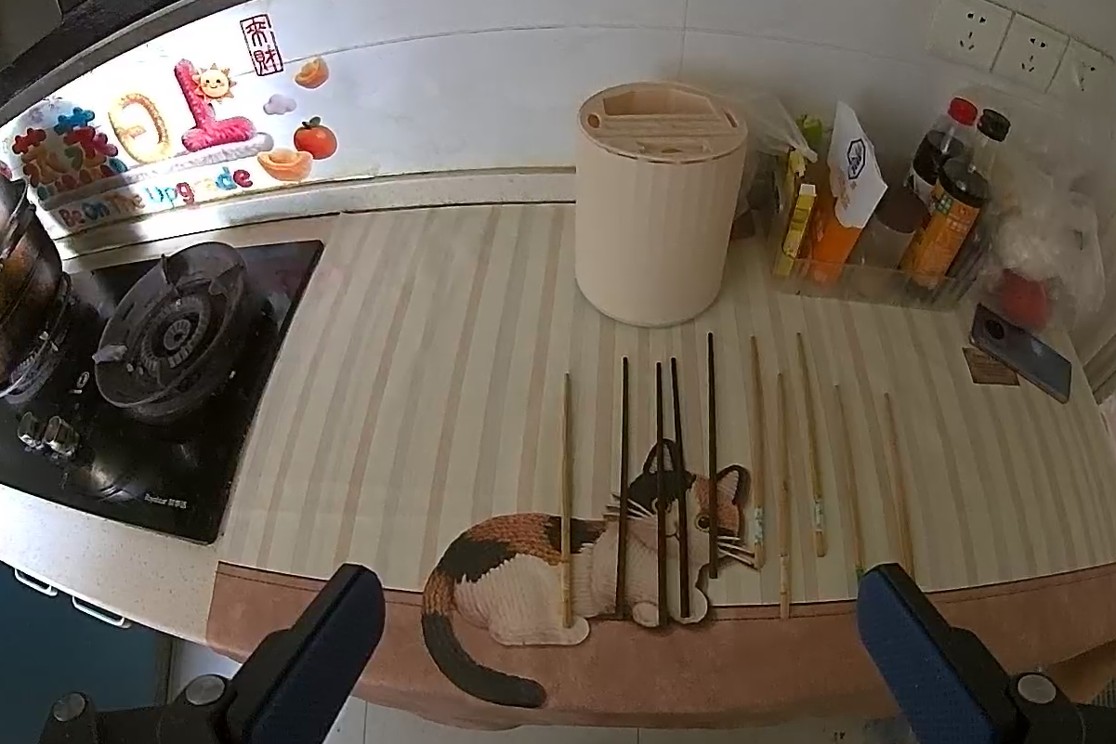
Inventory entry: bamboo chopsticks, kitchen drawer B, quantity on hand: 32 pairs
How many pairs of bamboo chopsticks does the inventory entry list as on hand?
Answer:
The entry lists 32 pairs on hand.
Test: the ribbed cream cylindrical holder at (660, 201) width greater than 0.2 m? (yes/no)
Answer:
No.
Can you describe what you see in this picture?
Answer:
Light and dark chopsticks are laid out in front of a cream cylindrical holder, with a gas stove to the left, bottles and a phone to the right, and two dark gripper fingers at the bottom.
The striped cat-print mat at (428, 364) is how far from the camera in metres?
Answer:
0.515 m.
Distance, the striped cat-print mat at (428, 364) to the ribbed cream cylindrical holder at (660, 201) in metres?
Answer:
0.263 m.
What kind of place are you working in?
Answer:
You are working at a kitchen counter next to a stove.
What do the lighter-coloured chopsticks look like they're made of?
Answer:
Wood or bamboo
